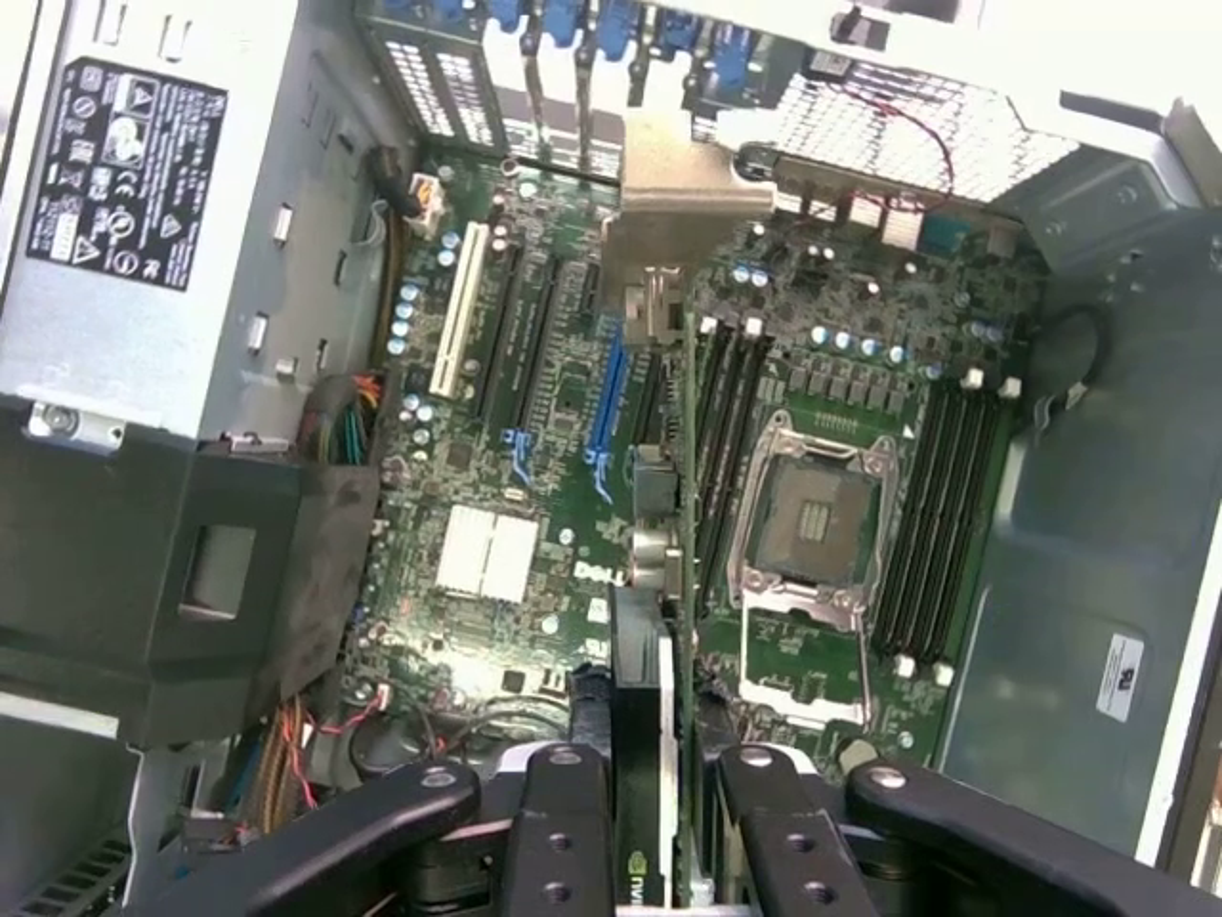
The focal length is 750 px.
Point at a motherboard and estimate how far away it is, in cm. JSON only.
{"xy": [860, 333], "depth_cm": 38.4}
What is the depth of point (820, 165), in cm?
34.6
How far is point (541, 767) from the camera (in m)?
0.103
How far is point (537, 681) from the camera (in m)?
0.381
